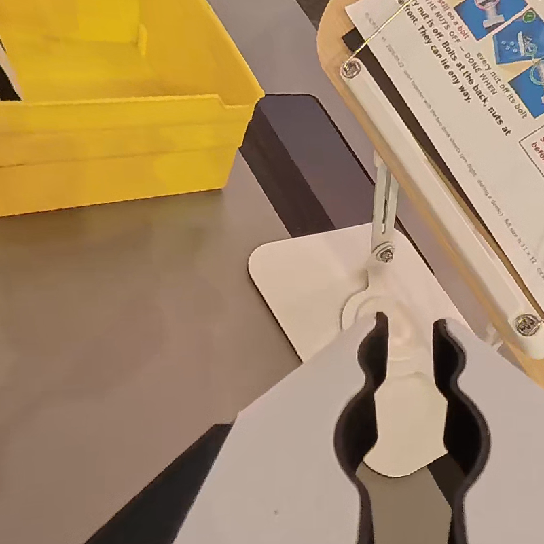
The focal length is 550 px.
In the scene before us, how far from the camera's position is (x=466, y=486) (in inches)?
3.17

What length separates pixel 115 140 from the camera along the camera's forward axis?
1.409 feet

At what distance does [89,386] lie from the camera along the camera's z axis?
384 millimetres

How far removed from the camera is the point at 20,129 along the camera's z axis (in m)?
0.396
